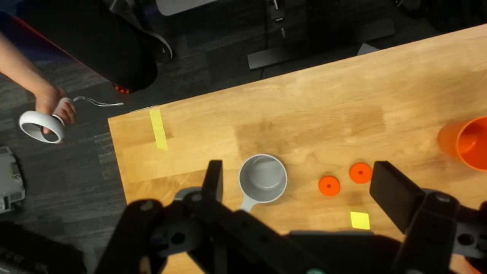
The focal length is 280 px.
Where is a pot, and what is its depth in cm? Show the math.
Pixel: (263, 178)
Endpoints: (260, 153), (264, 203)
Apparent size = sqrt((264 - 260)^2 + (203 - 153)^2) = 50 px
True size ≈ 9.5 cm
Distance = focal length * true size / apparent size = 280 * 9.5 / 50 = 53.2 cm
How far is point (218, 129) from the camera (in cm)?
56.0
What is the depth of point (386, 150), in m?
0.49
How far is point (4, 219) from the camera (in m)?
1.70
